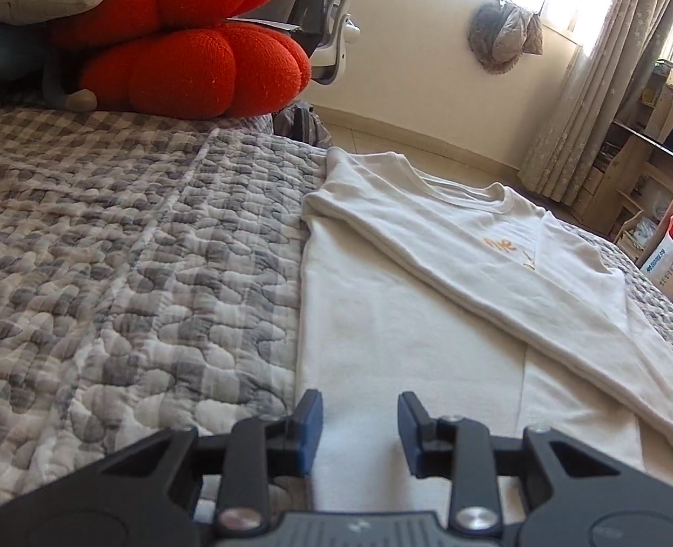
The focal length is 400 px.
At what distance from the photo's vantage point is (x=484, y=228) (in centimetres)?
37.7

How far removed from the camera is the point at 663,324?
1.160 ft

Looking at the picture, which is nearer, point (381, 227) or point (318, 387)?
point (318, 387)

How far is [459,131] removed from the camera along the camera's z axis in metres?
2.266

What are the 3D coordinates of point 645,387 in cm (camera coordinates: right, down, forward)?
(21.7, 7.6, 21.4)

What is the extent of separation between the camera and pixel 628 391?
0.621 feet

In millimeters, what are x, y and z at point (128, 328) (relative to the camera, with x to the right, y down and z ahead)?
(-98, 24, 170)

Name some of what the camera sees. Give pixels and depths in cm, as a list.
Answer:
- cream long-sleeved shirt (417, 303): 24.2 cm
- grey patterned quilt (92, 260): 21.7 cm

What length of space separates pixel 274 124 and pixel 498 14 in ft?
6.105

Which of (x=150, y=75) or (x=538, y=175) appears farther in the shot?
(x=538, y=175)

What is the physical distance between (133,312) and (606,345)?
0.302m

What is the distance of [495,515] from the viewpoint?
0.056m

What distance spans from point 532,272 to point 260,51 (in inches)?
16.53

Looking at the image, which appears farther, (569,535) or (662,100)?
(662,100)

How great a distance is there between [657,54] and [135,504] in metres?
3.074

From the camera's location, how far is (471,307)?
0.807ft

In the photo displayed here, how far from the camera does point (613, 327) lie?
0.836 ft

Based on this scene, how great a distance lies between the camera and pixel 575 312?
268mm
